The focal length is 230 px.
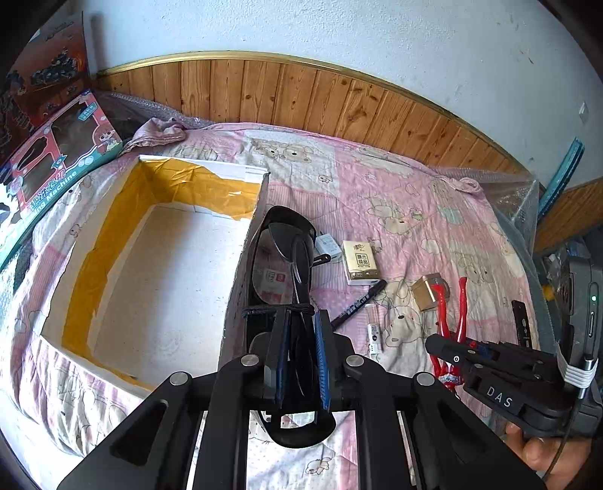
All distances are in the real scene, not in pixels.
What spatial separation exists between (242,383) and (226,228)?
353 mm

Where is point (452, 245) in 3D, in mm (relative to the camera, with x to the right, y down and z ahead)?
(384, -26, 496)

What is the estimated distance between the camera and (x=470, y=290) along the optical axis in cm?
42.8

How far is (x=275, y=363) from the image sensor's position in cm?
7.6

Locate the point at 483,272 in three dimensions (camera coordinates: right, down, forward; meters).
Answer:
(0.479, 0.045, 0.470)

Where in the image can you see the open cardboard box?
(241,287)

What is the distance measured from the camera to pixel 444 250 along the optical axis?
1.561ft

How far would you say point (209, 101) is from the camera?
19.95 inches

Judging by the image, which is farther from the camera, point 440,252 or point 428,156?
point 428,156

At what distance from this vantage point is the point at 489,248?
0.54m

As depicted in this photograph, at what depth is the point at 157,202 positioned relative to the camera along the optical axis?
1.224ft

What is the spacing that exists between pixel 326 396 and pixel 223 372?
36 millimetres

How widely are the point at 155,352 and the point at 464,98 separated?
92.8 centimetres

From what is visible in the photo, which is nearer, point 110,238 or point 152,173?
point 110,238

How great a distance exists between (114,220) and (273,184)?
12.66 inches

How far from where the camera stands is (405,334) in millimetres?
339

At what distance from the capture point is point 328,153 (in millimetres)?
588

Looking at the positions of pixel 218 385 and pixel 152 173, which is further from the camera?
pixel 152 173
